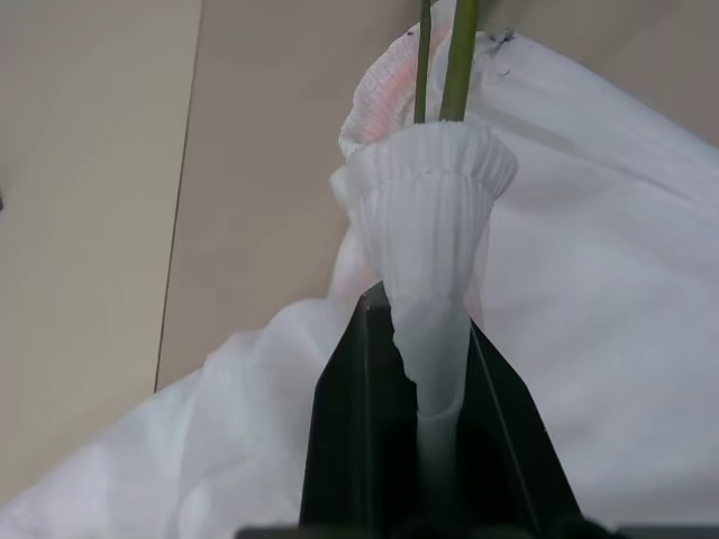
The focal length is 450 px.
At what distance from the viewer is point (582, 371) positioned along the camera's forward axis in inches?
8.25

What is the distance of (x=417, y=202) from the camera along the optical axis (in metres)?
0.064

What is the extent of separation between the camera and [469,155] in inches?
2.57

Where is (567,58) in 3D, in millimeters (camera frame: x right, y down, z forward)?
(123, -124, 259)

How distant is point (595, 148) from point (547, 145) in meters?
0.025

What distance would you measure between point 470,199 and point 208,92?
339 mm

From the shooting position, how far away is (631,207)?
0.228 m

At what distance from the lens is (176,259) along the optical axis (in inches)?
11.56

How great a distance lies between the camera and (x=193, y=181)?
31.4 centimetres

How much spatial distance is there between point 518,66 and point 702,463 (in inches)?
9.04

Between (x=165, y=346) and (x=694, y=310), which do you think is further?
(x=165, y=346)

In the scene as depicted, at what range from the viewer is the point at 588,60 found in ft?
0.855

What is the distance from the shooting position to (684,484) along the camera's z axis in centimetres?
18.5

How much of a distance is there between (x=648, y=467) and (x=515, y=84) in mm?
217

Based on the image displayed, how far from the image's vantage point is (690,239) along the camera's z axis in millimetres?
214

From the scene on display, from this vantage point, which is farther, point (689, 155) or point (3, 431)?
point (3, 431)

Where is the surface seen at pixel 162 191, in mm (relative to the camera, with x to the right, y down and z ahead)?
(-143, -56, 319)

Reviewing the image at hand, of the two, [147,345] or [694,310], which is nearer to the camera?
[694,310]

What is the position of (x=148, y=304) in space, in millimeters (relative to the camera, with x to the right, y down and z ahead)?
(-137, 24, 286)

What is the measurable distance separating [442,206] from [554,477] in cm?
3.9

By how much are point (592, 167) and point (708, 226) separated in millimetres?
62

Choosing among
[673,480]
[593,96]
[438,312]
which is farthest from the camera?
[593,96]

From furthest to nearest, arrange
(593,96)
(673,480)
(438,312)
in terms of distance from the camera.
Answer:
1. (593,96)
2. (673,480)
3. (438,312)
